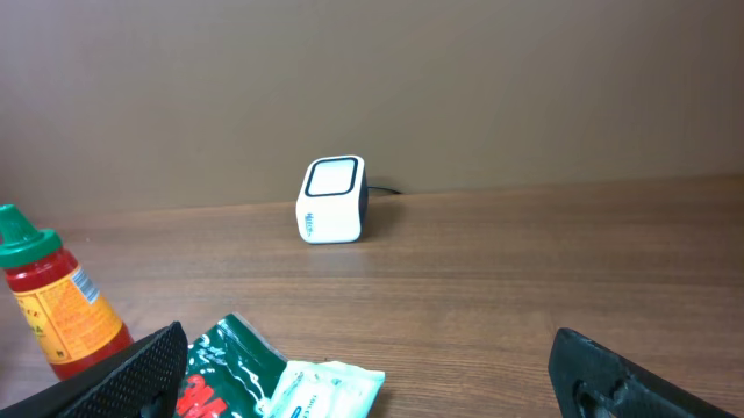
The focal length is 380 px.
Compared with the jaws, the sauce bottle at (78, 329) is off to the left.
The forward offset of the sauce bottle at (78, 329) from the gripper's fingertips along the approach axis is 16.9 cm.
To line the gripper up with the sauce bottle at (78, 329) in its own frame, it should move 24.5 cm to the left and 15.2 cm down.
